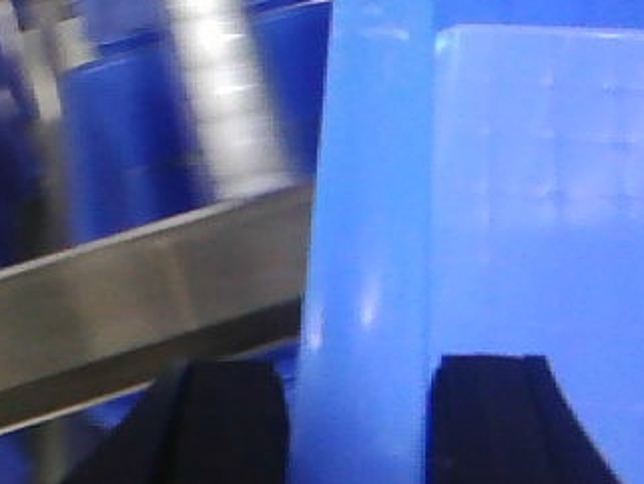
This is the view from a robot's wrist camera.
sensor-to-spot at (628,21) distance	33.2 cm
the spot at (115,388) rearward offset from the spot at (494,262)	10.5 cm
the brushed metal rail at (23,340) observed depth	38.2 cm
closest to lens, the spot at (269,410) or the spot at (456,129)	the spot at (269,410)
depth of the spot at (97,376)	40.2 cm
the spot at (131,378) depth estimate	40.8 cm
direct distance the brushed metal rail at (23,340)–the spot at (494,262)	18.4 cm
